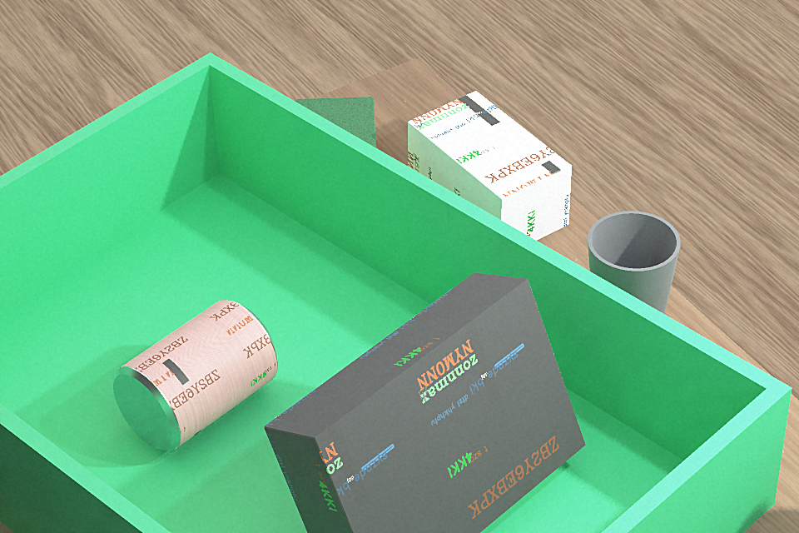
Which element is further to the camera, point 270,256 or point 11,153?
point 11,153

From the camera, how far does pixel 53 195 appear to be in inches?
68.60

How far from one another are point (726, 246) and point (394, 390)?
1744 mm

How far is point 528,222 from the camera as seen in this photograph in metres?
1.800

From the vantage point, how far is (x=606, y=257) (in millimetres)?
1697

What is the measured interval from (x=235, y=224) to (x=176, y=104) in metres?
0.115

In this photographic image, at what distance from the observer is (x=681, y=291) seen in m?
3.075

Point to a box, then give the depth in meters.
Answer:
[492,164], 1.795 meters

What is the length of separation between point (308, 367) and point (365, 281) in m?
0.112

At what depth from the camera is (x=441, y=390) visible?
150.4cm

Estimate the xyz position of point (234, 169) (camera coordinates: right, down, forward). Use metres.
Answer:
(-0.143, -0.084, 1.869)

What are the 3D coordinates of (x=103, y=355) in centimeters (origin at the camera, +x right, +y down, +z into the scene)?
(-23.6, 7.1, 171.8)

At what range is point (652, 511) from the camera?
1.430 m

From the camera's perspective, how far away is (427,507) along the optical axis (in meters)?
1.504

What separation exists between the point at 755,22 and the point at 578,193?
548 mm

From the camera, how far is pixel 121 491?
1606 millimetres

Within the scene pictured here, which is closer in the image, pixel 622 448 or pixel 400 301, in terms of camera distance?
pixel 622 448

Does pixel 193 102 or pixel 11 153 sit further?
pixel 11 153
